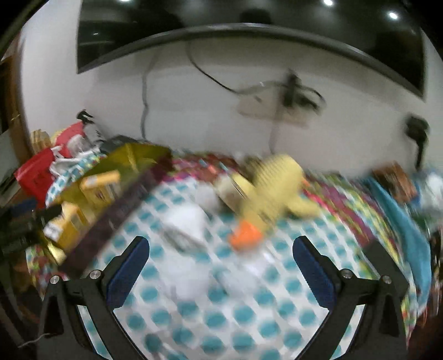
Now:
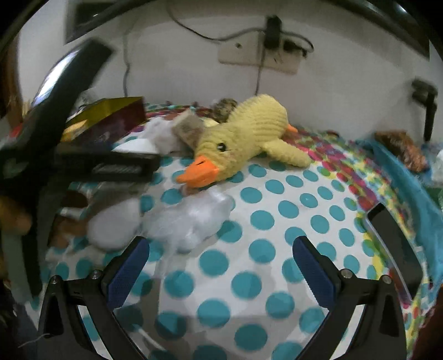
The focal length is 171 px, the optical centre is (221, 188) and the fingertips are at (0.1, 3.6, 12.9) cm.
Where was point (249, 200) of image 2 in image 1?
[281, 252]
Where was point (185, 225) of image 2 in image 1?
[248, 279]
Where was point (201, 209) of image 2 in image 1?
[258, 267]
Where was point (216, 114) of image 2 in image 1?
[241, 169]
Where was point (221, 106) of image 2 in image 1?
[247, 162]
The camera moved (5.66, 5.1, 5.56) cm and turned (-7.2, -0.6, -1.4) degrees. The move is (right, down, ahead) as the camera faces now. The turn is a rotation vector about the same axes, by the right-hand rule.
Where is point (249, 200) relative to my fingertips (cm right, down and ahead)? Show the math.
Match in image 1: (281, 252)
Lens distortion: too large to triangulate
Depth ≈ 18.3 cm
Right of the camera = (x − centre x) × depth / focal length = (249 − 221) × 18.3 / 171 = 3.0 cm
Down from the camera = (y − centre y) × depth / focal length = (200 − 188) × 18.3 / 171 = 1.3 cm
From the fingertips = (right, down, depth) − fingertips = (3.0, 1.3, 18.3) − (0.1, 3.6, 12.9) = (2.9, -2.3, 5.4) cm
Is that point where the fingertips would close? no
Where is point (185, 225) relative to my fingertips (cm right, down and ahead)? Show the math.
Match in image 1: (248, 279)
Lens distortion: too large to triangulate
Depth ≈ 12.2 cm
Right of the camera ≈ -2.6 cm
Down from the camera ≈ 2.8 cm
From the fingertips = (right, down, depth) − fingertips = (-2.6, 2.8, 12.2) − (0.1, 3.6, 12.9) = (-2.7, -0.8, -0.7) cm
Is that point where the fingertips would close? maybe
